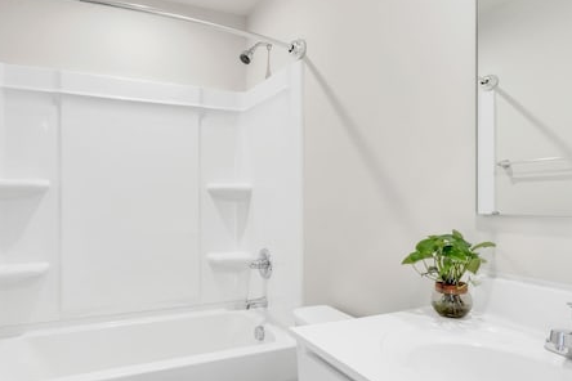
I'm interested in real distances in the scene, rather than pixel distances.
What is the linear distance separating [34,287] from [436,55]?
91.2 inches

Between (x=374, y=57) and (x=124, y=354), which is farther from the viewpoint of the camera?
(x=124, y=354)

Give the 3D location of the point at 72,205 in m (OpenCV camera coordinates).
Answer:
(-1.30, 0.09, 2.10)

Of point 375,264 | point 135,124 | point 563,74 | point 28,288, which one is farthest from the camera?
point 135,124

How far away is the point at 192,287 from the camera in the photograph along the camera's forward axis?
241 centimetres

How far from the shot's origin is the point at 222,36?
2.69 m

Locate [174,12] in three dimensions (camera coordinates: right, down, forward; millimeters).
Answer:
(-792, -1248, 2538)

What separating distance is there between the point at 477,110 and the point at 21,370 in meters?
2.31

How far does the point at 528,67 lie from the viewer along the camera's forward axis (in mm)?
1029

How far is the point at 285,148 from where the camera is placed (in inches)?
82.6

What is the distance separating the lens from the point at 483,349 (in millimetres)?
859

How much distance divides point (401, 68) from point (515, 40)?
0.42m

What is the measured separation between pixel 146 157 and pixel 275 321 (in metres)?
1.33

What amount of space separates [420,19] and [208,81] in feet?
5.47

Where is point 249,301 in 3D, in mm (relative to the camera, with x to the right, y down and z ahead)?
(-250, 730, 2336)

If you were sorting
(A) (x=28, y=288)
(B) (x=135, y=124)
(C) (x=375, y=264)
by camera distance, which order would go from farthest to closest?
1. (B) (x=135, y=124)
2. (A) (x=28, y=288)
3. (C) (x=375, y=264)

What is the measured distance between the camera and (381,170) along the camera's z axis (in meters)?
1.49

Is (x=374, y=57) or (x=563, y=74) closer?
(x=563, y=74)

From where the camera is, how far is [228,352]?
167cm

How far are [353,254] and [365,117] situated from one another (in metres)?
0.59

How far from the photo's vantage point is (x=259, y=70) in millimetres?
2545

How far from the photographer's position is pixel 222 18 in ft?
8.84

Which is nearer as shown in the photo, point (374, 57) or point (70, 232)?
point (374, 57)
